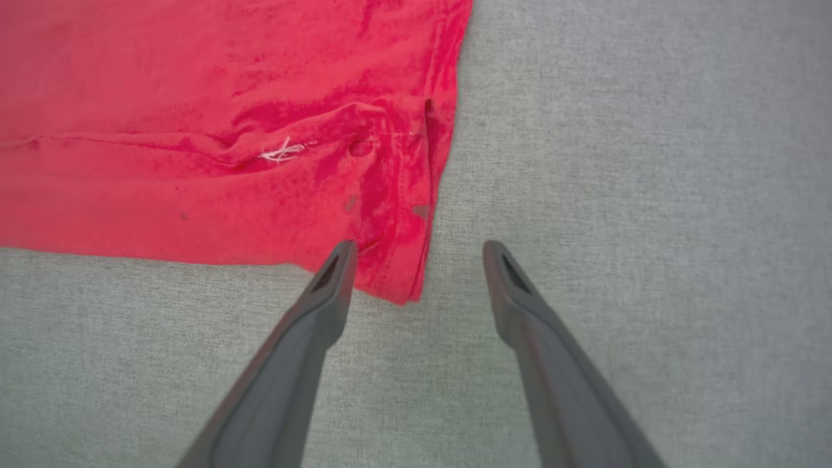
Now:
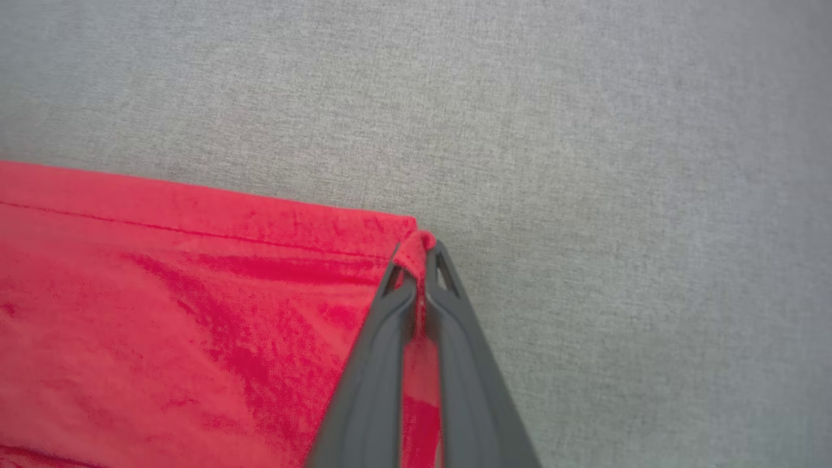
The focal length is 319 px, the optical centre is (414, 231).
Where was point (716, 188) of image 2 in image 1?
[717, 34]
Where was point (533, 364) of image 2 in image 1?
[578, 195]
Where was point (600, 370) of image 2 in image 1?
[641, 194]
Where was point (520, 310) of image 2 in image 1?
[559, 147]
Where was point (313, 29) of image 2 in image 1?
out of view
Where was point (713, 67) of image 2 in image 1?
out of view
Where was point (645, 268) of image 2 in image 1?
[666, 102]
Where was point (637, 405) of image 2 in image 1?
[679, 223]
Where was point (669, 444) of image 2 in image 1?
[714, 258]
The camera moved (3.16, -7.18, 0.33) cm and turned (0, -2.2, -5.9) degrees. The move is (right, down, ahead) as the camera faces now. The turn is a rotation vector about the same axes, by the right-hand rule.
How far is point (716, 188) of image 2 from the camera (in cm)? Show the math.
Same point in image 1: (717, 34)
Lens distortion: too large to triangulate
Depth by eye ~ 16.2 cm
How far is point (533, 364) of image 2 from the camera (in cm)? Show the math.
Same point in image 1: (578, 195)
Lens distortion: small
With the camera's turn undone = (578, 195) rotated by (0, 2.2, 5.9) degrees = (597, 212)
Disparity in y = 212 - 364 = -152 px
Pixels from centre = 212 - 231 = -19 px
Depth = (focal length * move down - pixels from centre * move ahead) / disparity = (319 * (-7.18) - (-19) * 0.33) / (-152) = (-2290.42 - (-6.27)) / (-152) = -2284.15 / (-152) = 15.0 cm
